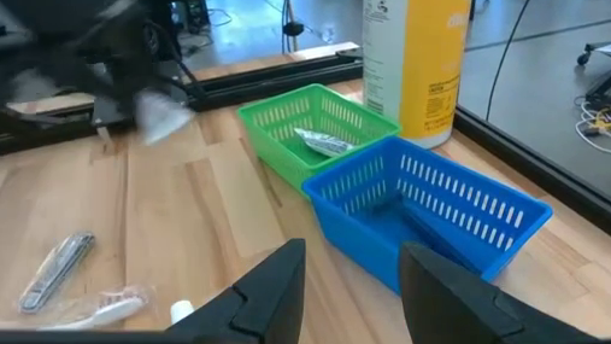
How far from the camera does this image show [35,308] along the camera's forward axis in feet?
0.984

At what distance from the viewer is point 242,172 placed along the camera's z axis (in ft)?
1.428

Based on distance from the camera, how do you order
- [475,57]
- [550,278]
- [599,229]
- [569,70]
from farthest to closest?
[475,57]
[569,70]
[599,229]
[550,278]

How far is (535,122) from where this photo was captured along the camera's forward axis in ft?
6.792

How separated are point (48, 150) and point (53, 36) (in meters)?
0.302

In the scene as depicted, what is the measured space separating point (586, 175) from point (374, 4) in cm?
174.2

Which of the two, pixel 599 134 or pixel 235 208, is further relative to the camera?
pixel 599 134

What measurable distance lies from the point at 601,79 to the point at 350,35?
5.700ft

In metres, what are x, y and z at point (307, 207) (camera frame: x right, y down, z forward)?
(0.003, 0.034, 0.377)

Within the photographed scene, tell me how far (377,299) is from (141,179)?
295 millimetres

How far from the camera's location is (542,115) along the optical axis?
2.123 meters

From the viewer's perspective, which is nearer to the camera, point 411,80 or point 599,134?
point 411,80

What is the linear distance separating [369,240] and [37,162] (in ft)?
1.430

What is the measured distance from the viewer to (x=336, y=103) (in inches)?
17.51

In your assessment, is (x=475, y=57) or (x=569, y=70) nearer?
(x=569, y=70)

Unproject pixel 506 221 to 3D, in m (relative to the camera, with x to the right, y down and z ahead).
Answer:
(0.154, 0.038, 0.291)

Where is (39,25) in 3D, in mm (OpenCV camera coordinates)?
(-172, -94, 263)

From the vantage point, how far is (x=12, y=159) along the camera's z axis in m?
0.500

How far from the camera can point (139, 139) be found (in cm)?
51.8

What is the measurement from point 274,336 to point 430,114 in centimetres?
38.6

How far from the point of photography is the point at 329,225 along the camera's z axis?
0.313m

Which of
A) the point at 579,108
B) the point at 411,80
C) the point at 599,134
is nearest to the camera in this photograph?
the point at 411,80

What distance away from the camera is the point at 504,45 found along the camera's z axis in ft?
10.040
